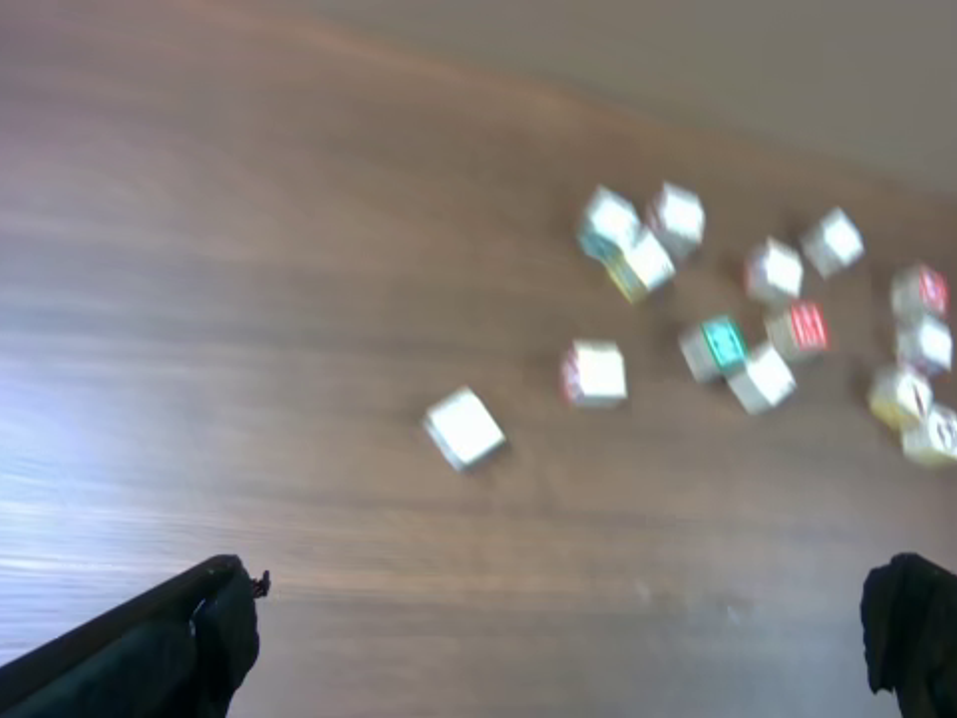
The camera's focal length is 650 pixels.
[request] To guard the football-marked cube located at <463, 429> against a sideways collision with the whitish cube located at <760, 385>, on which side of the football-marked cube located at <463, 429> should a bumper go, right or left?
[reply] right
[request] If a curtain were drawn across the photo starting from the left edge, would the whitish cube located at <760, 385> be hidden before the centre is?
[reply] no
